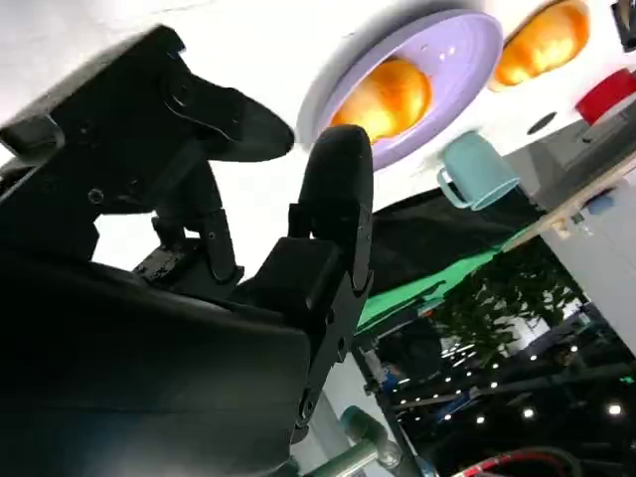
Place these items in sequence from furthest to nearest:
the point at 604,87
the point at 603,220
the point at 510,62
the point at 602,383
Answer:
the point at 602,383 → the point at 603,220 → the point at 604,87 → the point at 510,62

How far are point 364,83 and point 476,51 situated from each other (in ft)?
0.43

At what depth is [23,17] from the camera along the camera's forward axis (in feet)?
0.55

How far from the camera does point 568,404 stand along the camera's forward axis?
453.4cm

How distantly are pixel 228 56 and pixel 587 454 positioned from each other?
571.2 centimetres

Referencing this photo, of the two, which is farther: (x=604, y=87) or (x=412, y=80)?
(x=604, y=87)

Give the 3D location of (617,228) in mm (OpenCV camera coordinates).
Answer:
(1580, -74, 2037)

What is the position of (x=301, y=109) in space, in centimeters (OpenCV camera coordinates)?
(-1.4, -10.9, 32.0)

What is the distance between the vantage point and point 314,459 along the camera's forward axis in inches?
69.06

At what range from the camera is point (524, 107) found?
585mm

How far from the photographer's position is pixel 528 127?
68.9 cm

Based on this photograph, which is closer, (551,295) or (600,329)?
(551,295)

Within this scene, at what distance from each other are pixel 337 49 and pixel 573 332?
537.9cm

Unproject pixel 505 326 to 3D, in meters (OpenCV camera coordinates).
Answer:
(1.913, 0.867, 3.970)

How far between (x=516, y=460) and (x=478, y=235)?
15.780 feet

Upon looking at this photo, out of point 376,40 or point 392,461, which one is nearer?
point 376,40

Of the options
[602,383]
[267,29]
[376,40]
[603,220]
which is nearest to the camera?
[267,29]

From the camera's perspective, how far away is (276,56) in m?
0.26

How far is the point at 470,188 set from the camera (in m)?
0.55

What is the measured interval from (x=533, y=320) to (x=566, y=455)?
5.442ft

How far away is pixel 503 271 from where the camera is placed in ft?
12.35

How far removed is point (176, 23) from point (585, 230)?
2.56m

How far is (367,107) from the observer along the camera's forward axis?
31.3 centimetres
